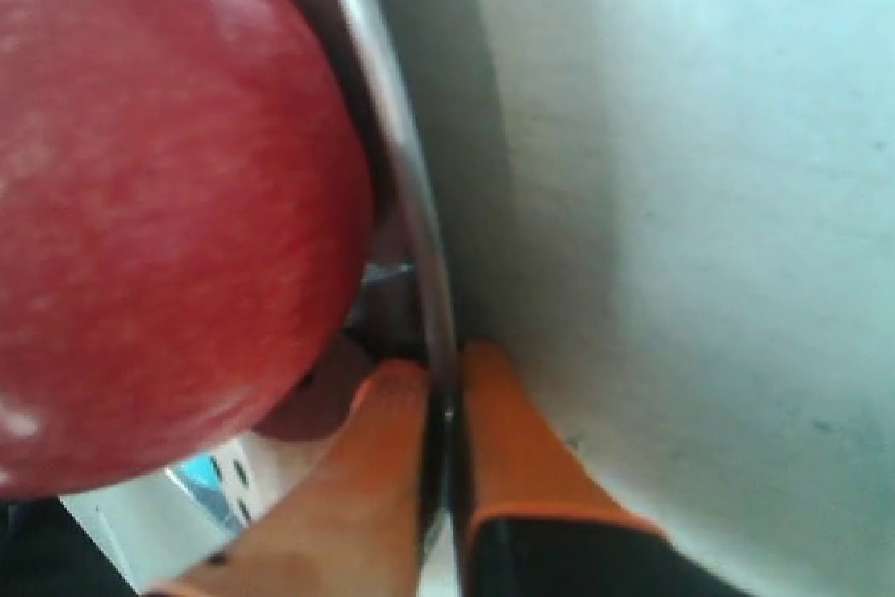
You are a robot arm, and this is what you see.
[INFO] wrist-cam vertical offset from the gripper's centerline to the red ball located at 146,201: up: 0.04 meters
